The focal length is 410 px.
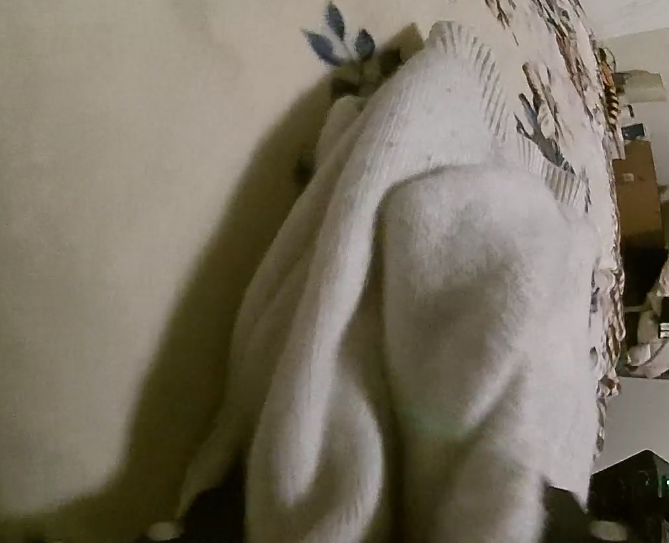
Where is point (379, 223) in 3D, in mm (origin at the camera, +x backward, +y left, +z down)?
(-111, -12, -14)

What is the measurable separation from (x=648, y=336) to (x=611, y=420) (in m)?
0.995

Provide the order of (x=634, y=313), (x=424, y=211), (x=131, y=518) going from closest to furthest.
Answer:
1. (x=131, y=518)
2. (x=424, y=211)
3. (x=634, y=313)

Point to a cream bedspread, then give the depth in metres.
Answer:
(50,212), 0.074 metres

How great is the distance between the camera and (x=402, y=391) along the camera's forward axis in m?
0.095

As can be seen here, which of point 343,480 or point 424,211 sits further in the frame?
point 424,211

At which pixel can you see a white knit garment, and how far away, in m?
(433, 304), 0.104 m

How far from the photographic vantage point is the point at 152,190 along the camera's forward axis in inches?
3.61

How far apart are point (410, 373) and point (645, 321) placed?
1712 millimetres

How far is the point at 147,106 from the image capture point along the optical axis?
0.091 m

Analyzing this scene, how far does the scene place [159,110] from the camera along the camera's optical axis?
93 millimetres

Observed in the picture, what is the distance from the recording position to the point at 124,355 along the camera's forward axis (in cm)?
8.4

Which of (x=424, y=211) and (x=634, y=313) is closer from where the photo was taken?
(x=424, y=211)

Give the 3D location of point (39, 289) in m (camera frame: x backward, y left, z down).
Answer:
(-0.072, 0.065, 0.001)

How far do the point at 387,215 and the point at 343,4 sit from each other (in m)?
0.102

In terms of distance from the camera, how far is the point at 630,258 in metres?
1.578

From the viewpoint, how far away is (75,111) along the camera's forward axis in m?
0.078

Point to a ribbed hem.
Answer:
(472, 60)

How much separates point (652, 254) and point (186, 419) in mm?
2083

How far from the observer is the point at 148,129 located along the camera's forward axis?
0.091 m
